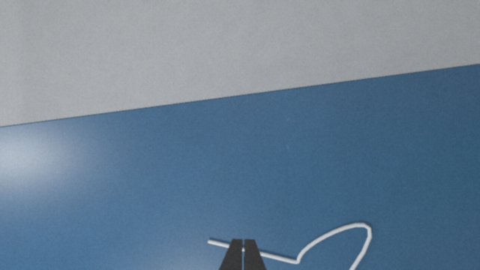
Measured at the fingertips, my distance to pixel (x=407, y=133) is 22.9 cm.
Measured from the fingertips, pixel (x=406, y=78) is 25.2 cm away.
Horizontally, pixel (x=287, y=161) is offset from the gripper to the right.
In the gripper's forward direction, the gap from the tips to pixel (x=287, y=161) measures 16.7 cm.
